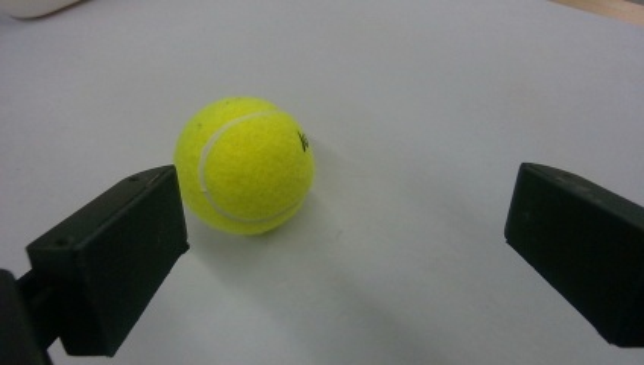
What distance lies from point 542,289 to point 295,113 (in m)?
0.179

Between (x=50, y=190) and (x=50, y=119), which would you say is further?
(x=50, y=119)

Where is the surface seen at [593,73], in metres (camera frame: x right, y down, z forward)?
(0.213, -0.085, 0.257)

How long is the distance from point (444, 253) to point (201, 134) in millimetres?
132

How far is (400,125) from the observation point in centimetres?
22.7

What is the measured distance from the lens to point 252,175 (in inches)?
5.36

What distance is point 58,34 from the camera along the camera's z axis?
11.91 inches

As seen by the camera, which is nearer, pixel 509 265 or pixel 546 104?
pixel 509 265

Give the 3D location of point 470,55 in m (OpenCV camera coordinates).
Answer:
(0.125, -0.106, 0.276)

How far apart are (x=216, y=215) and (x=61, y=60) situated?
25.0 centimetres

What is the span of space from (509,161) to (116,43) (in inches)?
13.08

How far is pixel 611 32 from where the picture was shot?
291 mm

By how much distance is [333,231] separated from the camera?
0.590 ft

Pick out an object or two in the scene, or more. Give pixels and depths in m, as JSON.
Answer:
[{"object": "ball", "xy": [245, 163], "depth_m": 0.135}]

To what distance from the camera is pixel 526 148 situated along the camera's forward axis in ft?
0.697

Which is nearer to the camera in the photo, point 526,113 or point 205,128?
point 205,128

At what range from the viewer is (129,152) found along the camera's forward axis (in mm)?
215

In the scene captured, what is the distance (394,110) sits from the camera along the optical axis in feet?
0.775
